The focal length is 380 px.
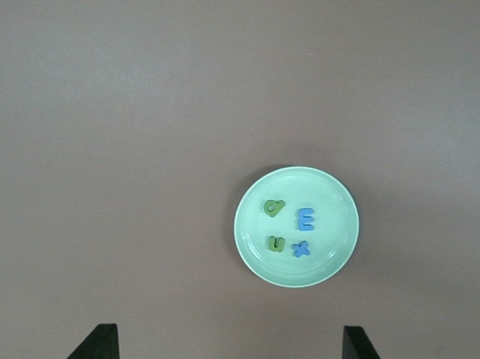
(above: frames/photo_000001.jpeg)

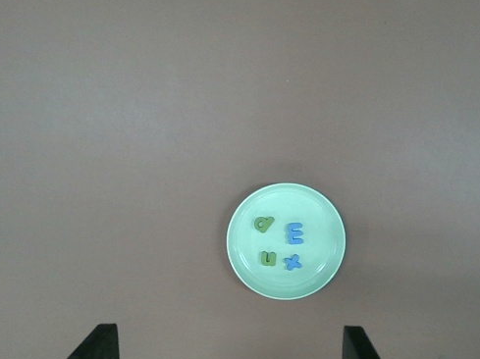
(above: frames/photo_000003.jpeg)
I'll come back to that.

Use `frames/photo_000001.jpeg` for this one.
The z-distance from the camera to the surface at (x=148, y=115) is 60.7 cm.
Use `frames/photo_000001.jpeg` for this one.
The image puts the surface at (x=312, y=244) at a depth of 62.8 cm.
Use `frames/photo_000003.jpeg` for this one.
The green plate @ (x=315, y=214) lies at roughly 65.1 cm from the camera.
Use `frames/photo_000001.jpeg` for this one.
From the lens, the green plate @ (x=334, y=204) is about 61.8 cm away.
